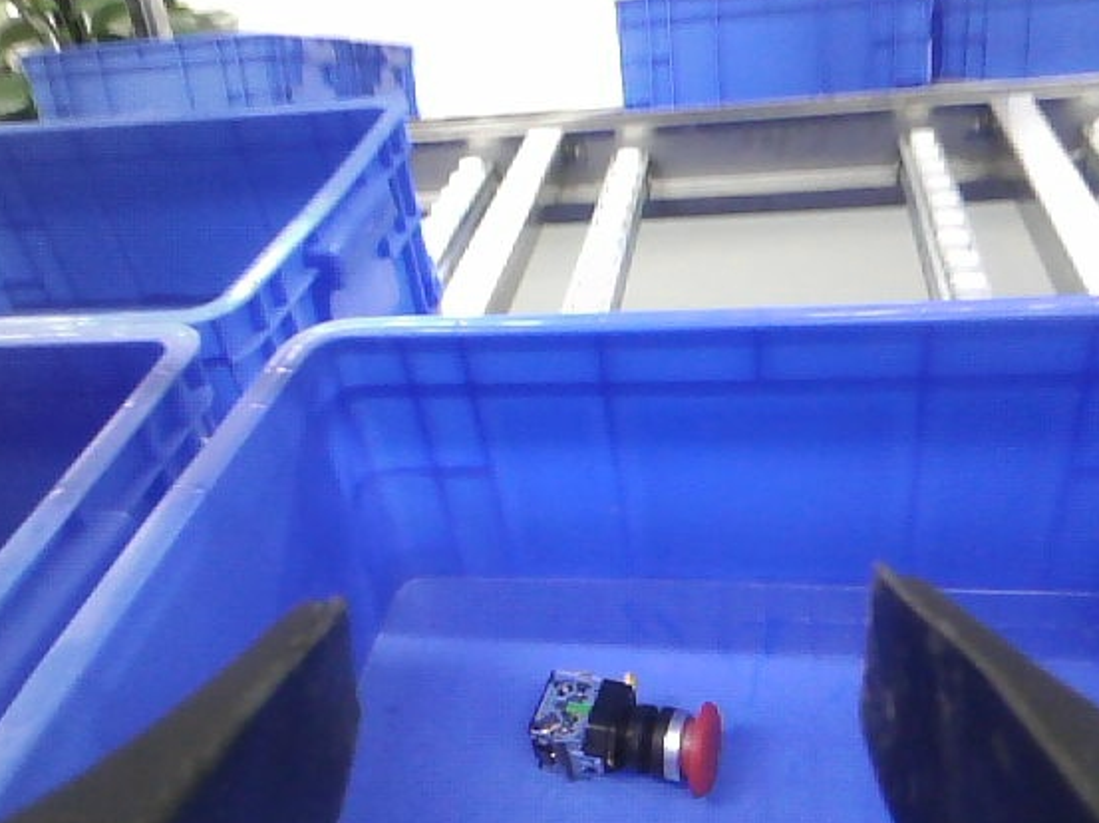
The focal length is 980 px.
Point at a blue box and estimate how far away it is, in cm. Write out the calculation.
Pixel: (857, 32)
Endpoints: (622, 56), (929, 27)
Size in pixels = √((929 − 622)² + (56 − 27)²) = 308 px
Physical size ≈ 42.0 cm
Distance from the camera = focal length × physical size / size in pixels = 980 × 42.0 / 308 = 133.6 cm
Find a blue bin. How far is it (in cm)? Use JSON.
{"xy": [666, 499], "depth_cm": 48.1}
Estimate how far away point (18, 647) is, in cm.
34.2
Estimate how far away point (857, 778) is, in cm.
41.7
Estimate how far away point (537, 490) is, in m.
0.488
